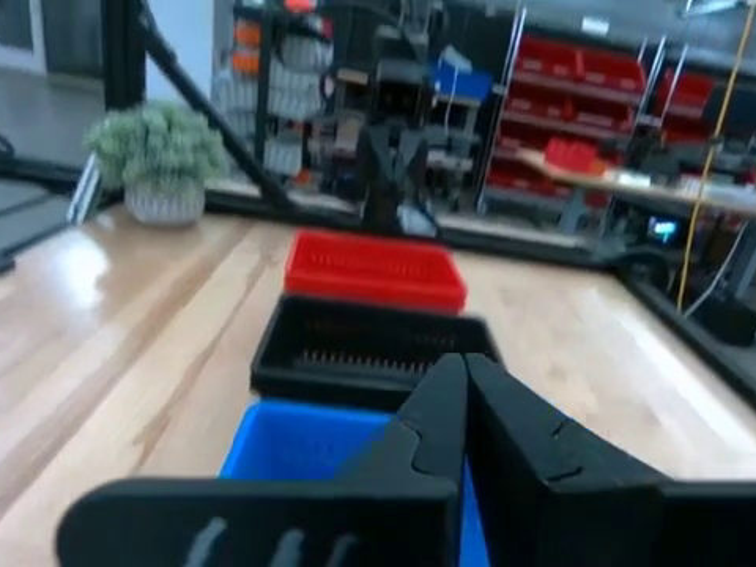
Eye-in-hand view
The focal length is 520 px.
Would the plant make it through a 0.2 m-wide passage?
yes
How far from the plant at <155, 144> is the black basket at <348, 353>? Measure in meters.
My estimate is 0.364 m.
